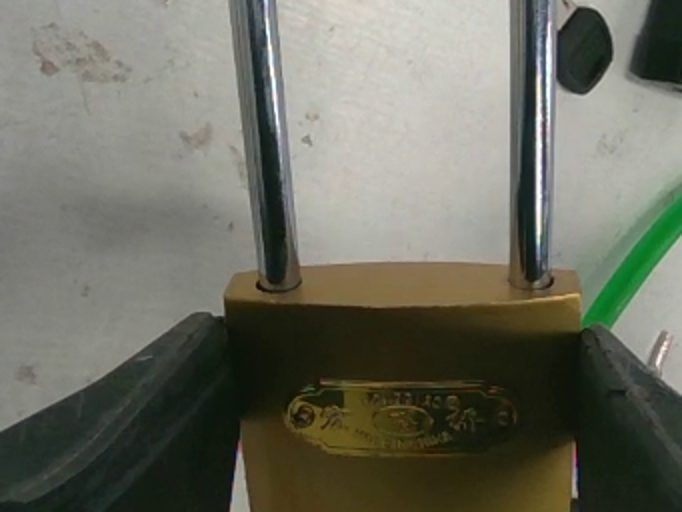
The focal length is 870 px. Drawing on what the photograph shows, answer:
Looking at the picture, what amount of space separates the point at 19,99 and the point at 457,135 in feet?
0.437

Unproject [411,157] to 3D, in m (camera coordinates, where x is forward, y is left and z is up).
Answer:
(0.262, -0.022, 0.030)

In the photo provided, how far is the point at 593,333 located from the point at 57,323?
0.435ft

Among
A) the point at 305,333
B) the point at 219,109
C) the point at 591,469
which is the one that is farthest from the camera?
the point at 219,109

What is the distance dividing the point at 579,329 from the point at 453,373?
0.82 inches

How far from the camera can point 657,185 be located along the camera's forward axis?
35.5cm

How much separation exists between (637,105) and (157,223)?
20.1cm

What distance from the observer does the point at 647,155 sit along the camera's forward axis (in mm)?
343

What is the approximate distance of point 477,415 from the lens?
5.34 inches

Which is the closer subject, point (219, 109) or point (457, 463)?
point (457, 463)

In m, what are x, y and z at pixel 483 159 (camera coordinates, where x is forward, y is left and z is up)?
(0.282, -0.047, 0.032)

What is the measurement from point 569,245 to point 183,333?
8.79 inches

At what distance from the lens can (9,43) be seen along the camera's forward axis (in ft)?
0.602

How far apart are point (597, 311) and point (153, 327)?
18.4 centimetres

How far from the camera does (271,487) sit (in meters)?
0.145

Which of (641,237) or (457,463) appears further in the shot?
(641,237)

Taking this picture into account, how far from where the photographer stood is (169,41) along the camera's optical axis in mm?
204

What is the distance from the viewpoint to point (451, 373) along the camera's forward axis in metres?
0.134

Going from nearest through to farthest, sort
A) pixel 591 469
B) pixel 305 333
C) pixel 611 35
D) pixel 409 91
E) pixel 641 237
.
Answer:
pixel 591 469, pixel 305 333, pixel 409 91, pixel 611 35, pixel 641 237

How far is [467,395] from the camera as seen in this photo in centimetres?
13.5

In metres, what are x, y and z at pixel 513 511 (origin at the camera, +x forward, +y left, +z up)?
(0.143, -0.029, -0.043)

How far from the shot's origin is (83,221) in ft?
0.675

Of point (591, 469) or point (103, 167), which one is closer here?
point (591, 469)
